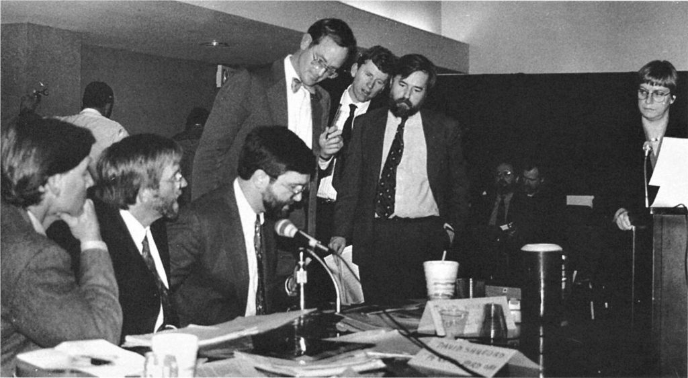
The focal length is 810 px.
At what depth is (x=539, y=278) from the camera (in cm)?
220

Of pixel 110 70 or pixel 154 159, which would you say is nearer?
pixel 154 159

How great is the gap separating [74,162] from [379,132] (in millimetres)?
1891

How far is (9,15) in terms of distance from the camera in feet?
17.3

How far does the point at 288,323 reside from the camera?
2.12 meters

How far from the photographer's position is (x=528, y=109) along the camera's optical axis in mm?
6523

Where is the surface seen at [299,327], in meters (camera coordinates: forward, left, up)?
(2.05, 0.11, -0.35)

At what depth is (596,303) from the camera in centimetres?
303

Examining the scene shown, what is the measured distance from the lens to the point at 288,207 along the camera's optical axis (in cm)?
271

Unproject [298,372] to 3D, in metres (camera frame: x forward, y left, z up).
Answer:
(1.56, 0.09, -0.35)

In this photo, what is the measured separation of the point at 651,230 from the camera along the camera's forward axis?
95.3 inches

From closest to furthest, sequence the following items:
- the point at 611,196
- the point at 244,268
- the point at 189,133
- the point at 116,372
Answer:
the point at 116,372 → the point at 244,268 → the point at 611,196 → the point at 189,133

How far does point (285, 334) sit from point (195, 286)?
522 millimetres

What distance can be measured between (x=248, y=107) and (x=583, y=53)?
5167 mm

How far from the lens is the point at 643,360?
1.85 metres

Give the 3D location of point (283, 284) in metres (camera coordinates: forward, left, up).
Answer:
(2.68, 0.20, -0.32)

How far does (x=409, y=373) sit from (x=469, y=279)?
94 centimetres

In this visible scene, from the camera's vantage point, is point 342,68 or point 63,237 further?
point 342,68

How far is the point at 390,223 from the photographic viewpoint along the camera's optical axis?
3525mm

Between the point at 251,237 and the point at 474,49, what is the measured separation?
5842 mm

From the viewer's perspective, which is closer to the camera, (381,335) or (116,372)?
(116,372)

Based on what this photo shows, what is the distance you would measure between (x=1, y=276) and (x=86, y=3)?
12.1ft

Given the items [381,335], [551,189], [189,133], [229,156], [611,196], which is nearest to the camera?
[381,335]
